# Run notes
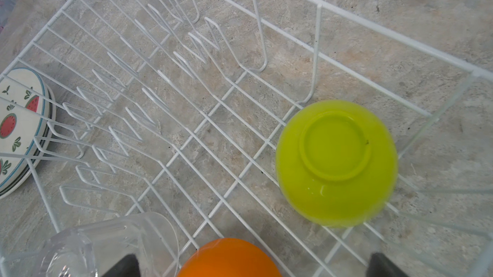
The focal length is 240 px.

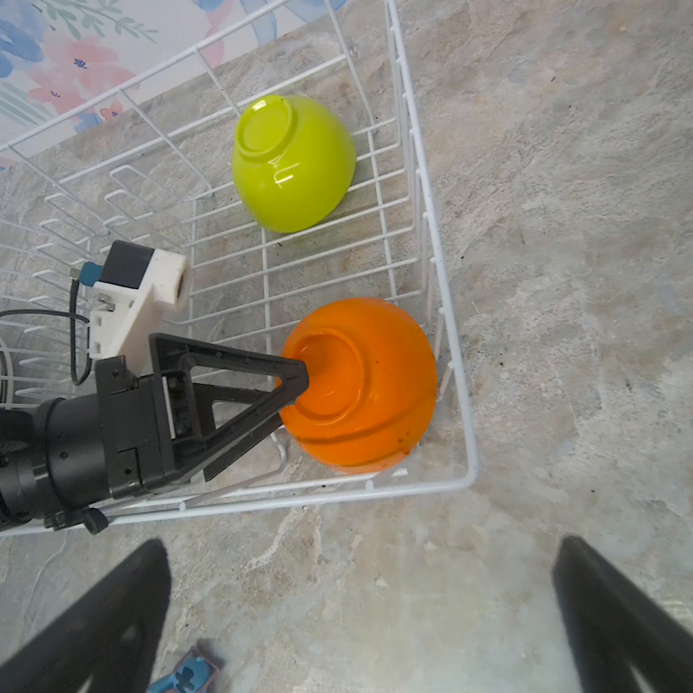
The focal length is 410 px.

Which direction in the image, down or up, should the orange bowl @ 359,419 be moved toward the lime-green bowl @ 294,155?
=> up
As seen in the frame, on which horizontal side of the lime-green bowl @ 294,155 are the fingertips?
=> right
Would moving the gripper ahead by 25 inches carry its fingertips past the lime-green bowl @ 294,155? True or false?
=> true
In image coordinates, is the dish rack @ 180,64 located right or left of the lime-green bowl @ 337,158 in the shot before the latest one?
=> left
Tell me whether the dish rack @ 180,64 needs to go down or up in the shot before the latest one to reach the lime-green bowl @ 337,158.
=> down
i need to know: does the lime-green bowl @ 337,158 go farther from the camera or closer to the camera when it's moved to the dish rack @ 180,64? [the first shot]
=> farther
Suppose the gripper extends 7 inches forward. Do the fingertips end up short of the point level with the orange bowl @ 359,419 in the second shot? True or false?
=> false
